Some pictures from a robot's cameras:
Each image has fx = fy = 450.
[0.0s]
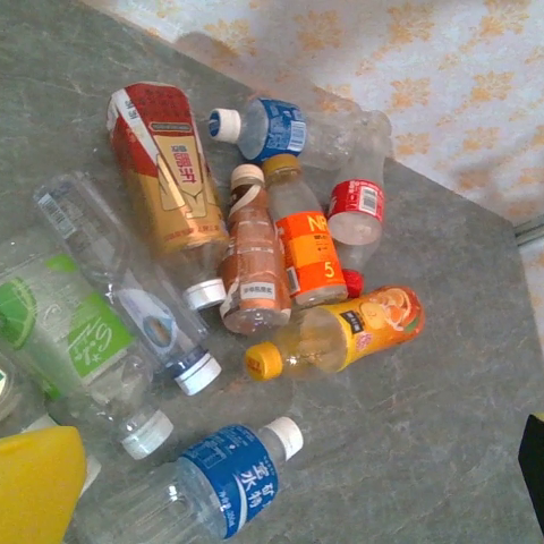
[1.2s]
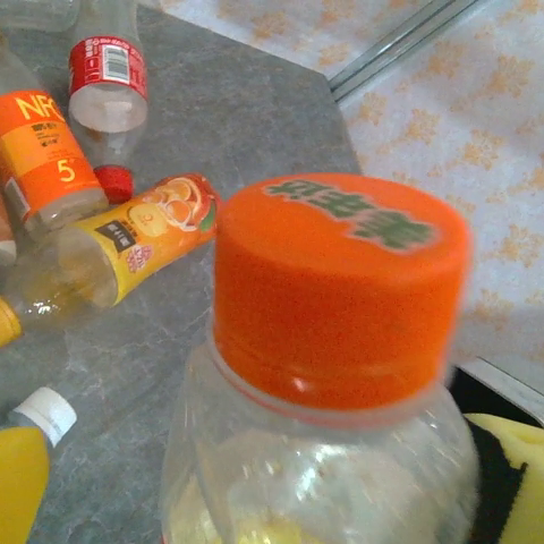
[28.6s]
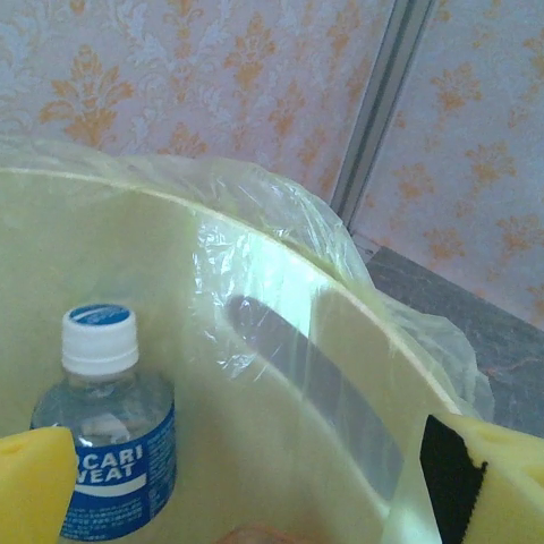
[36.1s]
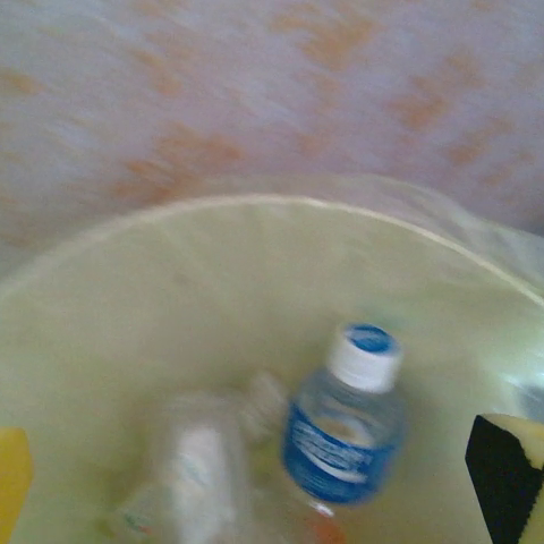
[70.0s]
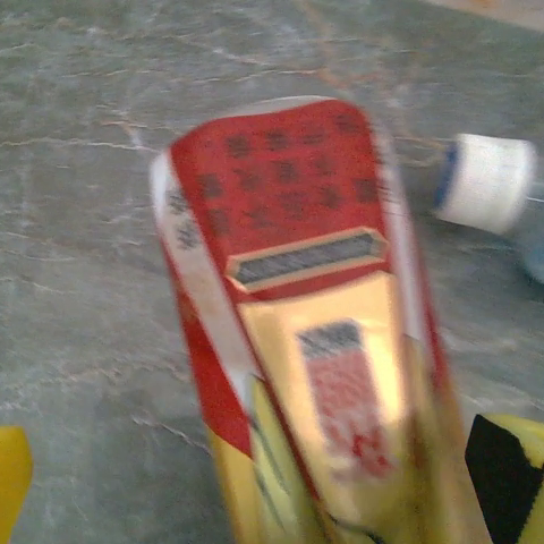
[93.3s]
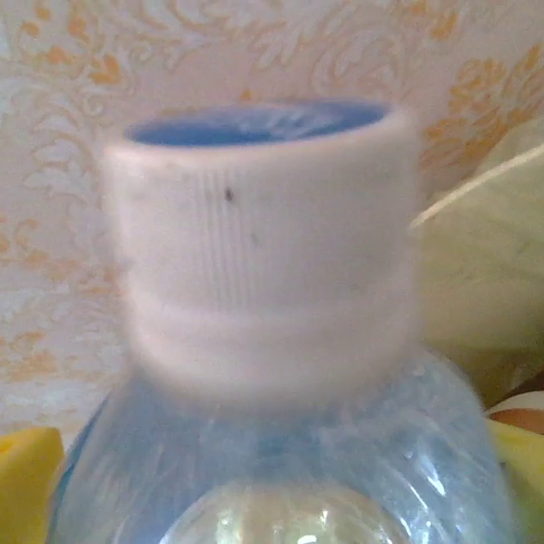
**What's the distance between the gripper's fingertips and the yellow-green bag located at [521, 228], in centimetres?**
about 11.8 cm

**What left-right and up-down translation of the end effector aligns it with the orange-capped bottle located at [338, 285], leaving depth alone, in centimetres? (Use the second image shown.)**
right: 1.5 cm, then up: 3.7 cm

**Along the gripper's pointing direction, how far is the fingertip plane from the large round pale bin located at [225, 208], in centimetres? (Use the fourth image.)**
about 9.1 cm

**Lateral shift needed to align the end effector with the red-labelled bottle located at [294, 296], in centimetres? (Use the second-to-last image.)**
right: 1.0 cm

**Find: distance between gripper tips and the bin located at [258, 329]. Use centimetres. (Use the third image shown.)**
about 6.6 cm

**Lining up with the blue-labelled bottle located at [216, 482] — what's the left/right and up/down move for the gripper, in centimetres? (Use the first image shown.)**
left: 5.4 cm, then down: 17.5 cm

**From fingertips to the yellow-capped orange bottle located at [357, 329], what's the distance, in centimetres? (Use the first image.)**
about 31.6 cm

